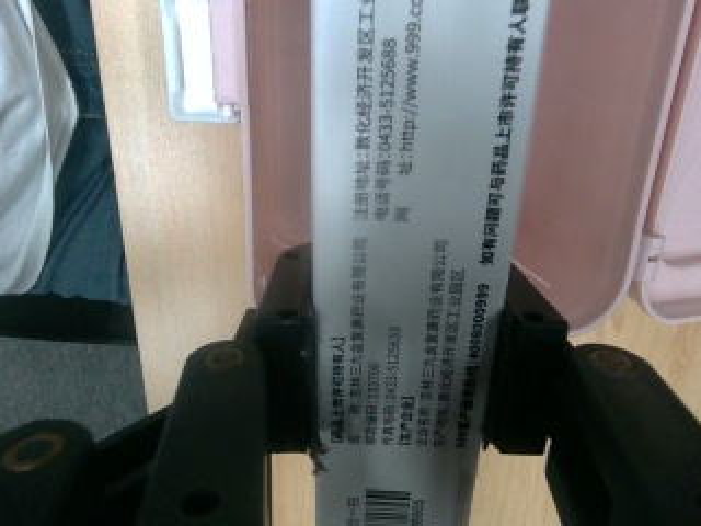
How far does the spot at x=660, y=389 lie from the point of view of this shot, in inches? Digits only.
2.6

How far does the medicine carton @ x=415, y=220 lie from the point of view of this shot, in inches? Digits only.
2.7

How far does the spot at x=353, y=481 lie from the point of view of this shot, in inches? Digits only.
3.4

How far does the spot at x=318, y=410 lie from the point of view of this shot, in inches? Digits only.
3.2

How far does the spot at x=31, y=279 lie from the point of view of this shot, in inches? Digits only.
13.8

How far does the spot at x=347, y=259 lie from the point of view of this shot, in inches? Digits only.
2.8

1 inch: is the spot at x=533, y=336 farther than that from the camera?
yep

Is the spot at x=1, y=198 less than 15 inches out from the lens?
yep

